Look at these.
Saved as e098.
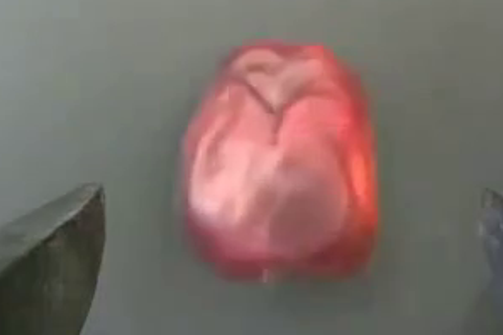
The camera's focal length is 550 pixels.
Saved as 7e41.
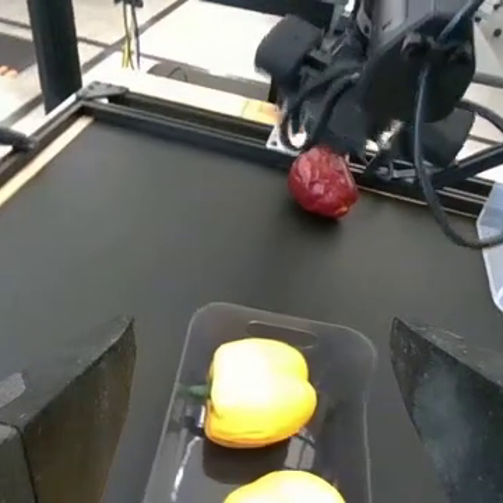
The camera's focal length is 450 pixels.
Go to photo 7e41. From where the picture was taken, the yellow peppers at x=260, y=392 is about 311 millimetres away.
